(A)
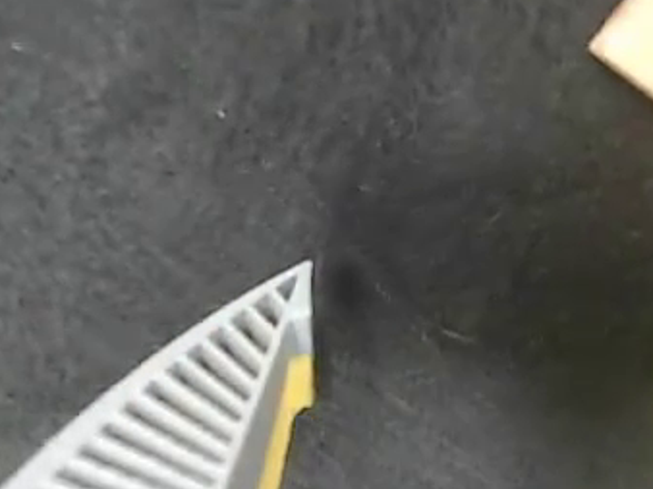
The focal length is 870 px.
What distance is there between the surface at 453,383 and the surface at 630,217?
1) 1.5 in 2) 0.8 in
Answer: 1
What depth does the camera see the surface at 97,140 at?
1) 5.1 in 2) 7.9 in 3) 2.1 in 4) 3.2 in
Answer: 1
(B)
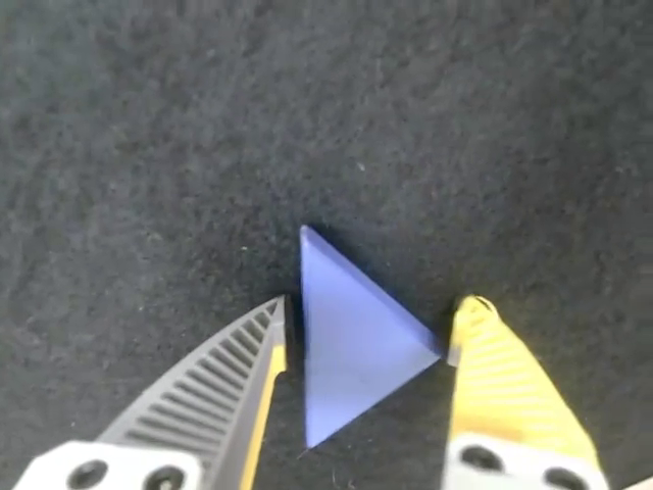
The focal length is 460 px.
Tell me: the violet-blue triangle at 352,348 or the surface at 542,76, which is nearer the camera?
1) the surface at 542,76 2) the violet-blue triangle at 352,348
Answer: 1
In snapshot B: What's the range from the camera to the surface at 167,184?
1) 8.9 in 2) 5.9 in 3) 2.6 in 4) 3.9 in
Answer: 4
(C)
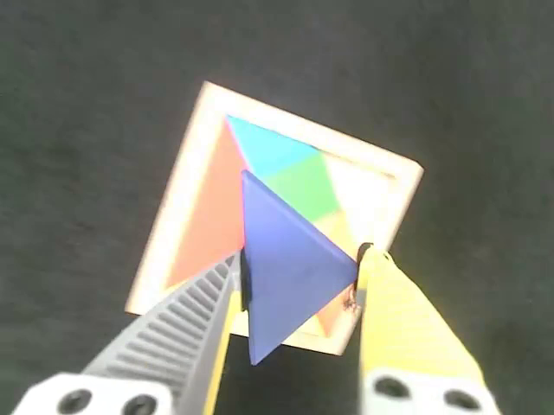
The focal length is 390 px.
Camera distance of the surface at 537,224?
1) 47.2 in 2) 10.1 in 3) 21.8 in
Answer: 2
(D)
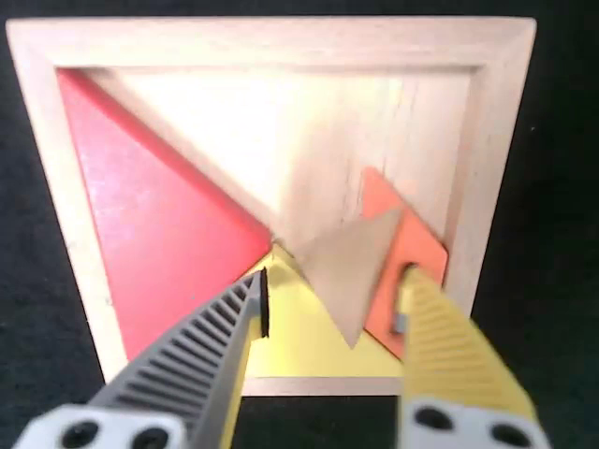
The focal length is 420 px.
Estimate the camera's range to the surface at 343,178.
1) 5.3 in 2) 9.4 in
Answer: 1
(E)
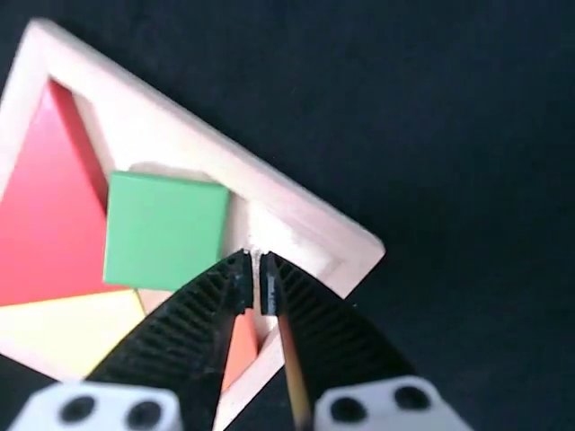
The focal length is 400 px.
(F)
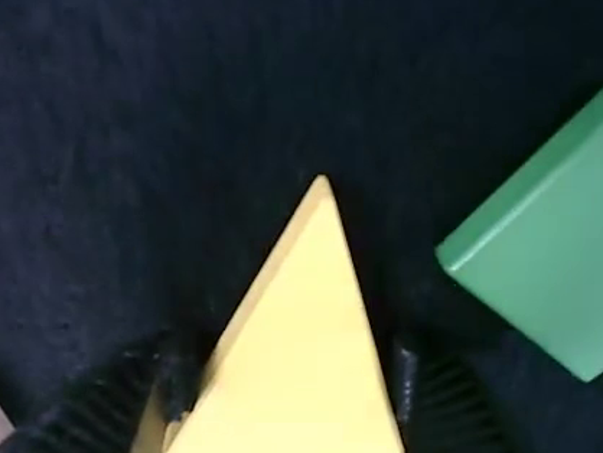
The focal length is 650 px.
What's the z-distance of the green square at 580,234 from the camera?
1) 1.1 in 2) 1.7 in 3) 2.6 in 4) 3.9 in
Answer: 4
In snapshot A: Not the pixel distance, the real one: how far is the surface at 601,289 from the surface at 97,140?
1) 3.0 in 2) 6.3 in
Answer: 1
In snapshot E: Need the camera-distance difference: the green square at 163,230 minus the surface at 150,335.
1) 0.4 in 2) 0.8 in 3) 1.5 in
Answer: 3
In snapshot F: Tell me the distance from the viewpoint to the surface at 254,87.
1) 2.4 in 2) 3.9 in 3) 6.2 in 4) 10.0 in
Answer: 2
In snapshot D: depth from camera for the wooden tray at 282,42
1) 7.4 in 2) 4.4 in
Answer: 2
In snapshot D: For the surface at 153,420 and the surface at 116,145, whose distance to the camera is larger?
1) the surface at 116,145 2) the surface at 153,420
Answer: 1
